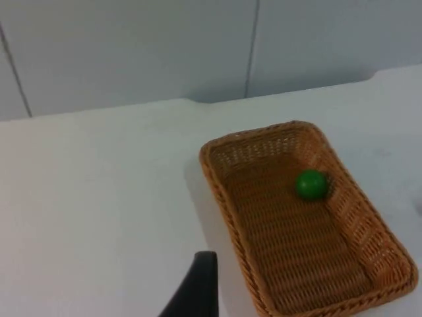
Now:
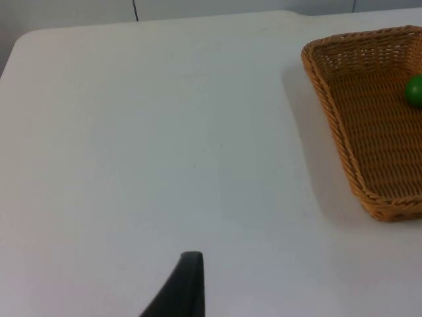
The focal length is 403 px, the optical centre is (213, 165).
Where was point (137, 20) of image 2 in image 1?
[30, 116]
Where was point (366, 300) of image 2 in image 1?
out of view
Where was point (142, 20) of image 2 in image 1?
[36, 116]
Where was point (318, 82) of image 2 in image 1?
[216, 189]
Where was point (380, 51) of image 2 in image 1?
[271, 145]
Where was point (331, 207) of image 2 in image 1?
out of view
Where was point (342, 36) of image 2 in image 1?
[237, 134]
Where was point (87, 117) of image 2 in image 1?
out of view
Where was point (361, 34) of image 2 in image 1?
[253, 131]
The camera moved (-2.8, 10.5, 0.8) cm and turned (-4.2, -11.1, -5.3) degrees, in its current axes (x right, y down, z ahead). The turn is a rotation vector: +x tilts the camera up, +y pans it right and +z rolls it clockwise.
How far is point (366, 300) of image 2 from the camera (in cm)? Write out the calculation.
Match in image 1: out of view, so can't triangulate
Depth by eye ≈ 40.0 cm
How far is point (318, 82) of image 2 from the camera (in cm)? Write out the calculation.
Match in image 1: (216, 189)
Lens distortion: small
Without the rotation = (216, 189) rotated by (4.2, 11.1, 5.3) degrees = (294, 163)
Parallax in y = 163 - 82 = 81 px
Pixels from centre = 163 - 165 = -2 px
Depth = (focal length · move down - pixels from centre · move ahead) / parallax = (403 · 10.5 - (-2) · 0.8) / 81 = (4231.5 - (-1.6)) / 81 = 4233.1 / 81 = 52.3 cm
